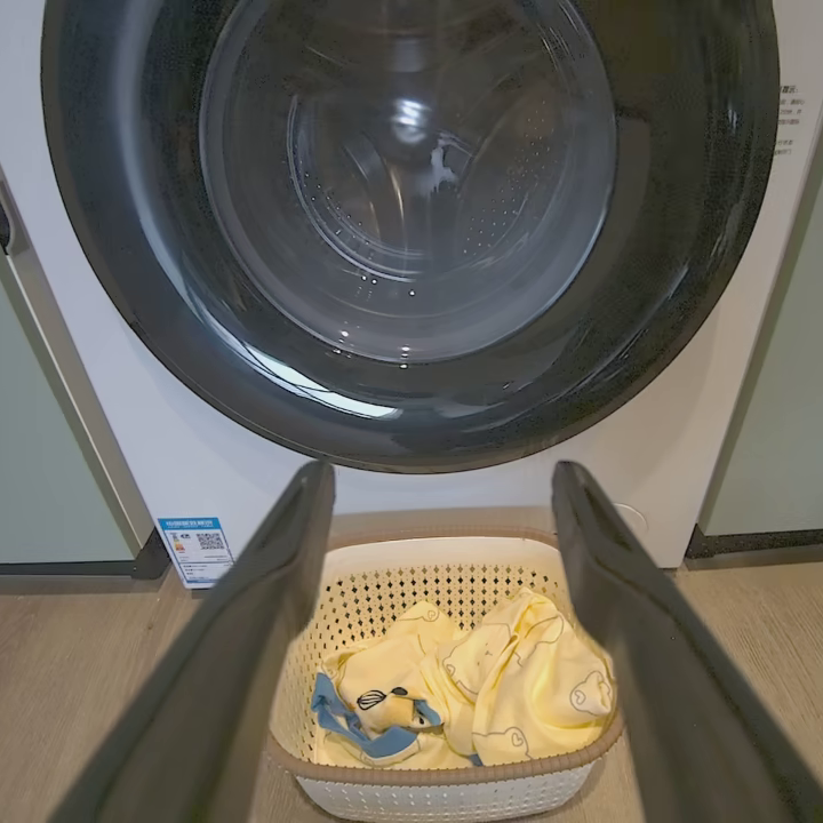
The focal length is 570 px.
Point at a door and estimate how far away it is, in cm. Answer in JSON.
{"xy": [118, 250], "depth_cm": 39.7}
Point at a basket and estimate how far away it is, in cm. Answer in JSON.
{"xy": [401, 572], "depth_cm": 59.1}
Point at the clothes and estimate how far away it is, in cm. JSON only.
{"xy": [516, 685], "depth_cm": 43.6}
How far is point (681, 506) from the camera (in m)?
0.61
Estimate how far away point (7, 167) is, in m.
0.39
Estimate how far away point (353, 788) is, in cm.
39.5
